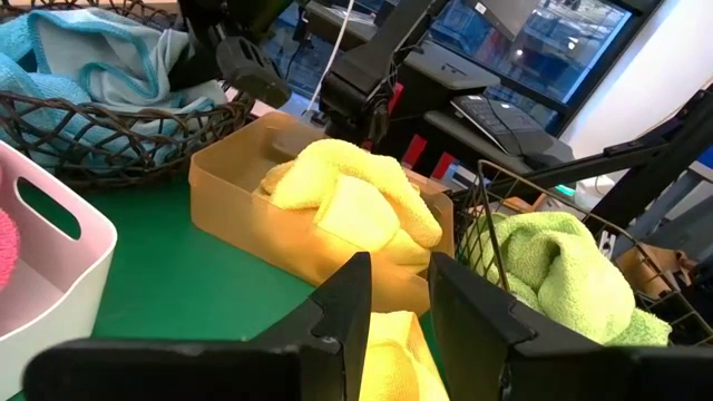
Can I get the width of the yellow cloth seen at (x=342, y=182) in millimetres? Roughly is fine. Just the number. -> 80
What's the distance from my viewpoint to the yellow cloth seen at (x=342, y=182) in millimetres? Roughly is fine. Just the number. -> 317
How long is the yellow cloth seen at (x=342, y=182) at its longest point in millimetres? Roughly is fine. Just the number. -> 158
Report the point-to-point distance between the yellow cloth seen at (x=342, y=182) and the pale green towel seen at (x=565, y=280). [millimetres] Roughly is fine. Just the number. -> 192
